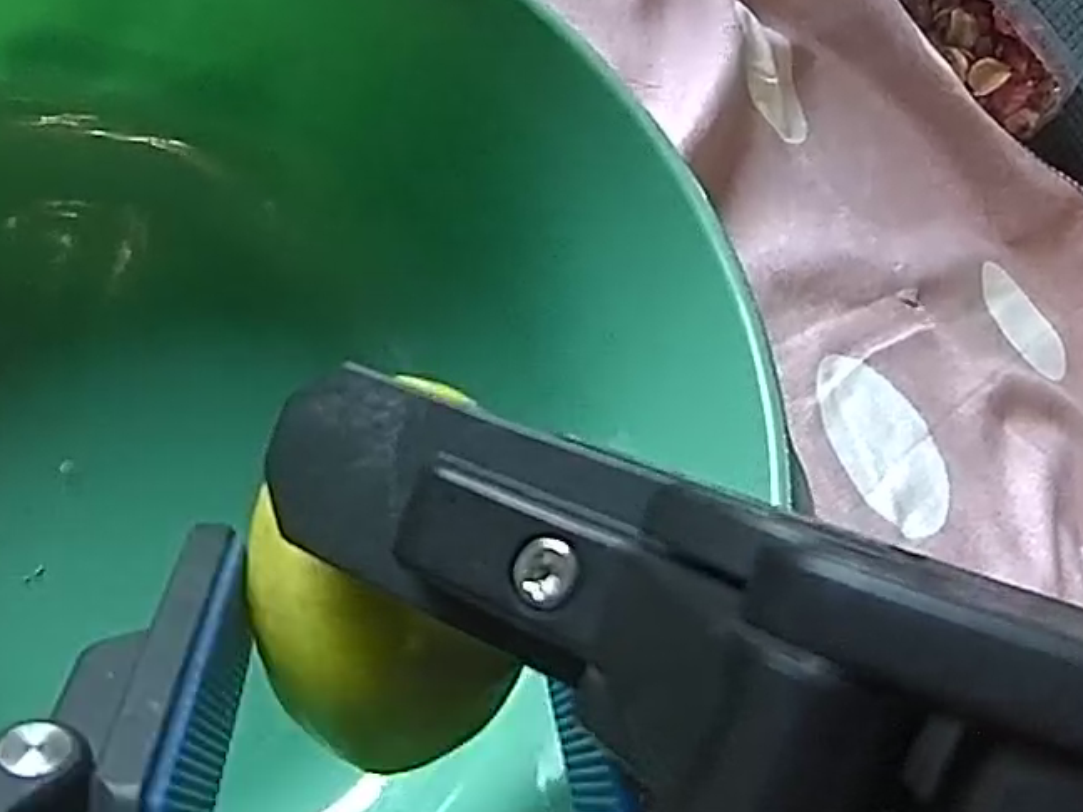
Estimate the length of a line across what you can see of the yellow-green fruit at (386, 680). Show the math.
Real size ≈ 2.9 cm
Endpoints: (244, 584), (472, 739)
Apparent size = √((472 − 244)² + (739 − 584)²) = 276 px
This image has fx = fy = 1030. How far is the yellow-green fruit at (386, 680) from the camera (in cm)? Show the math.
Distance from the camera = focal length × real size ÷ apparent size = 1030 × 2.9 ÷ 276 = 10.8 cm
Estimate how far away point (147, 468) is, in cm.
19.1
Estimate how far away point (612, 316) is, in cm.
19.0
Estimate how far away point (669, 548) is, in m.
0.070
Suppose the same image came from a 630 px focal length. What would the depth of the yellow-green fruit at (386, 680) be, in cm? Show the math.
Distance from the camera = focal length × real size ÷ apparent size = 630 × 2.9 ÷ 276 = 6.6 cm
